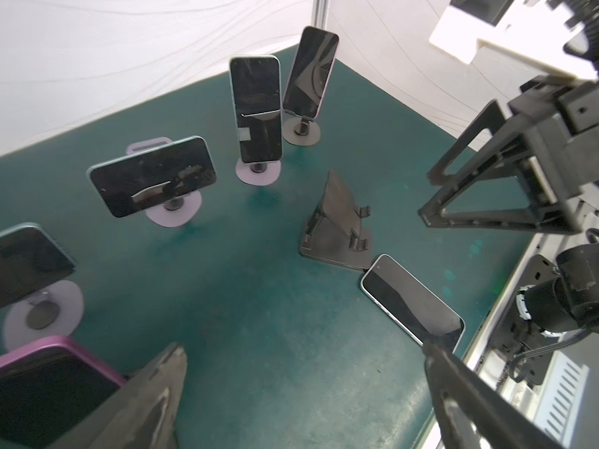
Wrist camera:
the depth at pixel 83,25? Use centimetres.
Around 41 centimetres.

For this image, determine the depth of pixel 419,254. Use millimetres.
Maybe 419 millimetres.

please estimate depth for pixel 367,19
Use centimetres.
Roughly 64 centimetres from the viewpoint.

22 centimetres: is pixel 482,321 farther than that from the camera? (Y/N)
Y.

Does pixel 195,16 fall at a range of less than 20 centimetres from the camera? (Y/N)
N.

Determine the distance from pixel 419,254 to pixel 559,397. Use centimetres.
About 23 centimetres apart.

